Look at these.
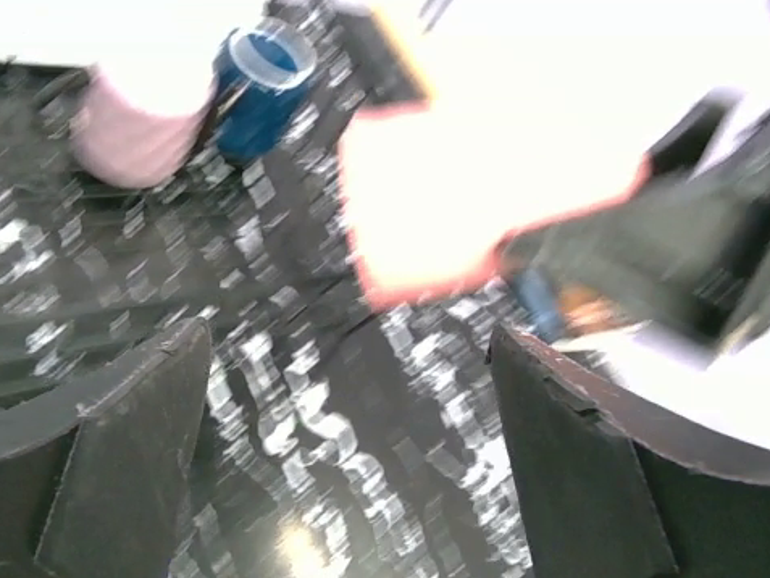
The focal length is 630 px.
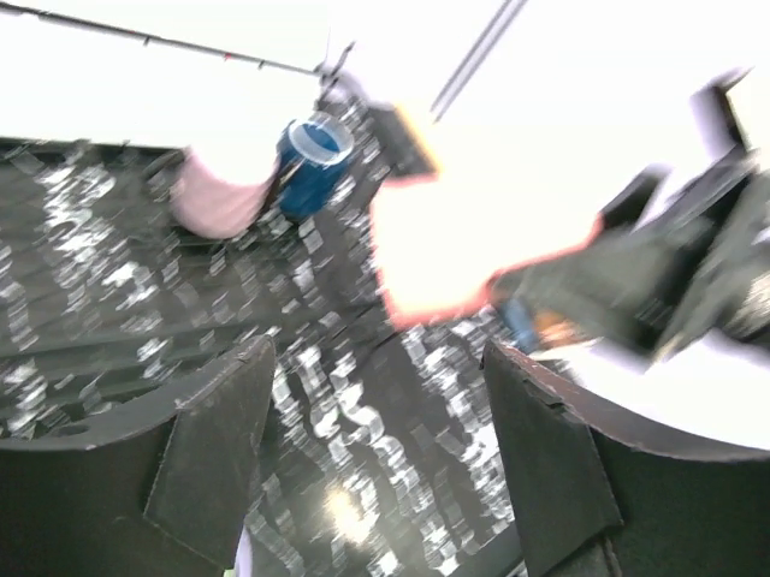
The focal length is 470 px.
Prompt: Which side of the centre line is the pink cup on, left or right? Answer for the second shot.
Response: Left

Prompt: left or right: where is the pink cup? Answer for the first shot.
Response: Left

